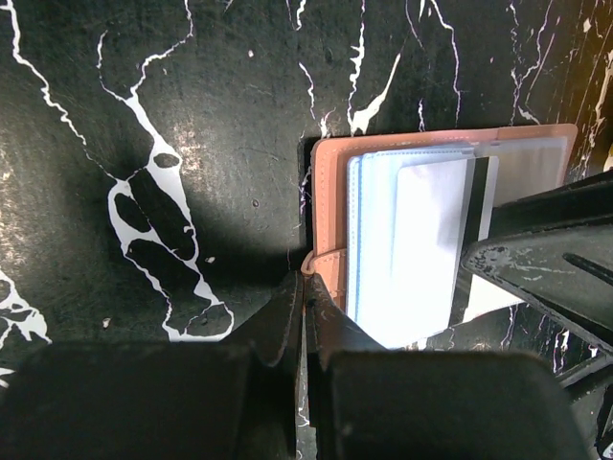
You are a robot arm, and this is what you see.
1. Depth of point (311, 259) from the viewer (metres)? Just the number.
0.150
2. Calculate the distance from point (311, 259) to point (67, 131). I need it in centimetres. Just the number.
9.2
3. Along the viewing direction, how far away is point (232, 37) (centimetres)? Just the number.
11.6
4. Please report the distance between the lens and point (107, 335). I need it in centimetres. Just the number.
12.4
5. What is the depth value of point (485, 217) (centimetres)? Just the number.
17.4
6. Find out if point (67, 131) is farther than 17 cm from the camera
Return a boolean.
False
